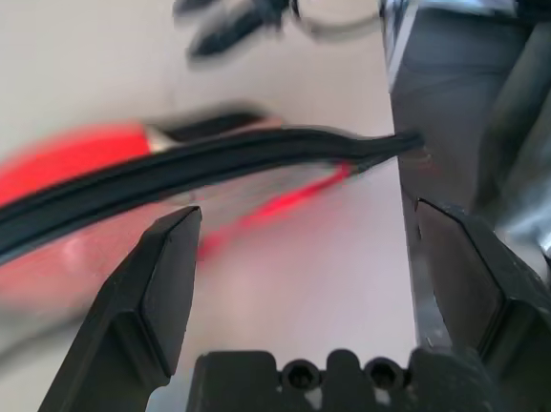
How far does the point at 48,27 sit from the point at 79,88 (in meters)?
0.147

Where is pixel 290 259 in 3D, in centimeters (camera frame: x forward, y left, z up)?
(29.2, -1.2, -4.1)

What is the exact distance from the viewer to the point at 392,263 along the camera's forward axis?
0.973ft

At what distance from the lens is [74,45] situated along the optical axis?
0.462m

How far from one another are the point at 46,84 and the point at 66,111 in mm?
56

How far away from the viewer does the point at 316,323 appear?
0.265 m

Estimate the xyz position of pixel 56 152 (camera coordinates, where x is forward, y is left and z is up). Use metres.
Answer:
(0.339, 0.196, 0.049)

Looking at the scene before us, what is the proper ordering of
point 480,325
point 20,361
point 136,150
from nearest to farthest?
point 480,325, point 20,361, point 136,150

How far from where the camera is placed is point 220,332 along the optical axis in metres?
0.256

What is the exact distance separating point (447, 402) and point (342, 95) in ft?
1.339

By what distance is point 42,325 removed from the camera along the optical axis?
0.831ft

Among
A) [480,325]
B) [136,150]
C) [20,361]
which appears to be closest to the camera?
[480,325]

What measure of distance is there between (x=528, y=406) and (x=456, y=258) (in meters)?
0.035

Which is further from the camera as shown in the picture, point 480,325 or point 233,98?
point 233,98

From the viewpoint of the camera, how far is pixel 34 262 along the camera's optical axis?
0.905 ft

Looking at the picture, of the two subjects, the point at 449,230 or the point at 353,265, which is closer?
the point at 449,230

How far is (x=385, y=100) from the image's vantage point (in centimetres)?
43.0

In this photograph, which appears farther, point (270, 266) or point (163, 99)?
point (163, 99)

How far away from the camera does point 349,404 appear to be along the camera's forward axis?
5.7 centimetres

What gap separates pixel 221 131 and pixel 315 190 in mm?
116

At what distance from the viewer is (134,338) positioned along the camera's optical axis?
0.077m

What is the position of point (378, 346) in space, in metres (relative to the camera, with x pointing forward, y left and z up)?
(0.258, -0.071, -0.097)

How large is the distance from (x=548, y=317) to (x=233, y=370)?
0.193 ft
